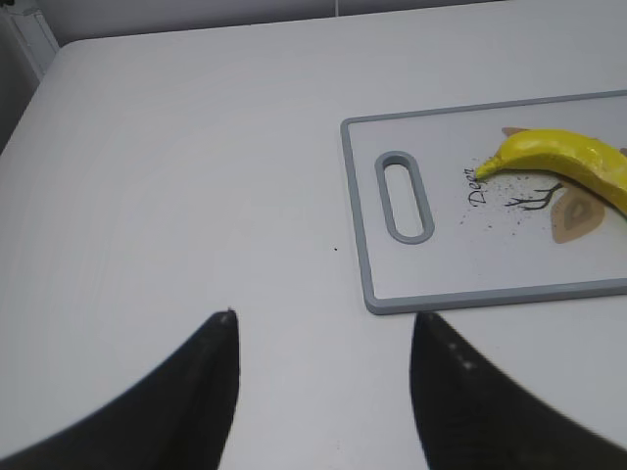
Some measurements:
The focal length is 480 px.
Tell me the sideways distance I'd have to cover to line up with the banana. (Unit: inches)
8.9 in right
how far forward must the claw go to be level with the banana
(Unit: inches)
11.8 in
